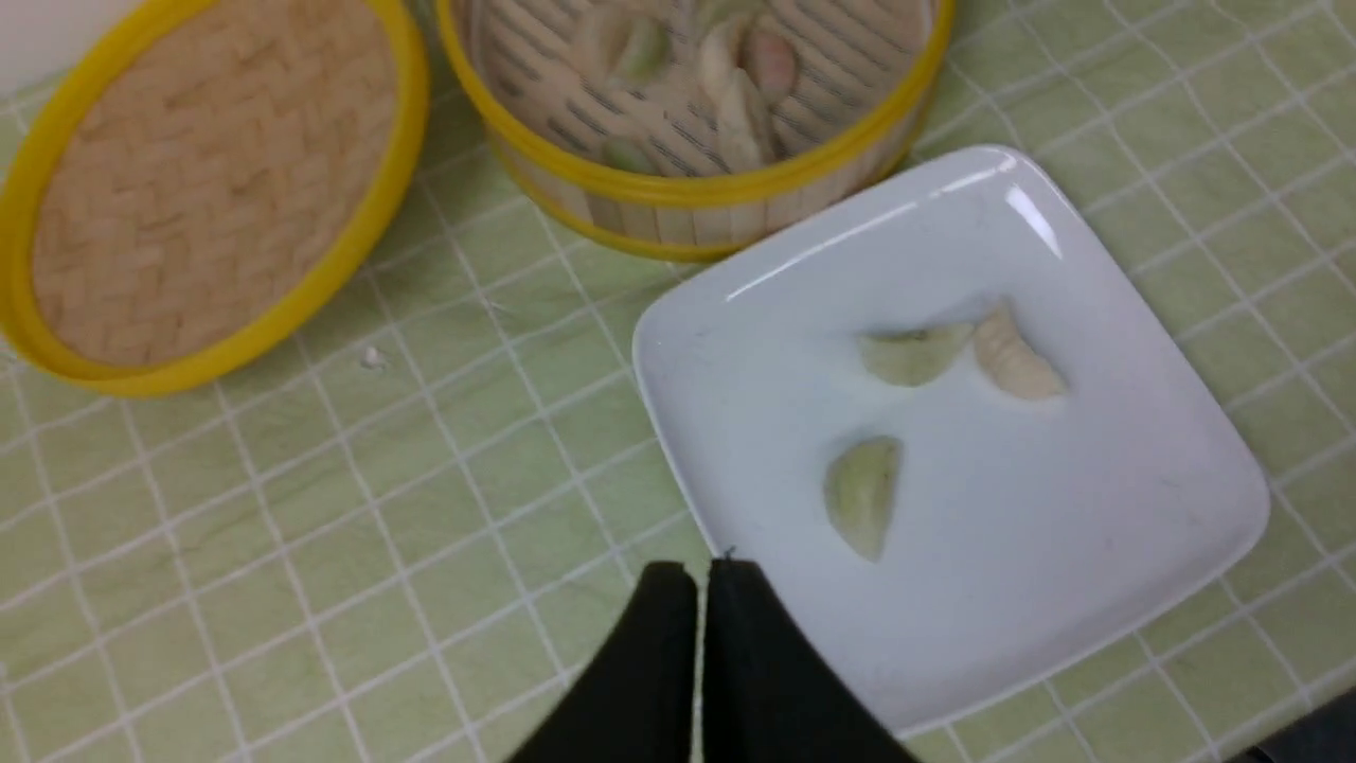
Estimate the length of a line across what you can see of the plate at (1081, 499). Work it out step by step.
Physical size ≈ 23.9 cm
Opposite edges: (816, 216), (1074, 662)
Size in the image = √((1074 - 816)² + (662 - 216)²) = 515 px
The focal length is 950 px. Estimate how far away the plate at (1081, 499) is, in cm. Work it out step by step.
Distance = focal length × physical size / size in the image = 950 × 23.9 / 515 = 44.1 cm
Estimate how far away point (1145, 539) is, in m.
0.436
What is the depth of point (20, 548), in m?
0.476
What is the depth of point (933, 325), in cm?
47.4
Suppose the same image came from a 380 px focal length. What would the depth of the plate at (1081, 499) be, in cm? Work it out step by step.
Distance = focal length × physical size / size in the image = 380 × 23.9 / 515 = 17.6 cm
